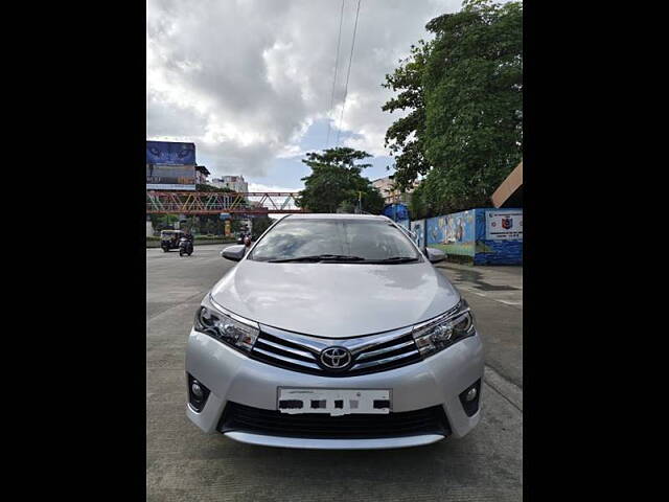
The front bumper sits 2.13m from the camera.
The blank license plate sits 2.10m from the camera.
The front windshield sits 3.55m from the camera.
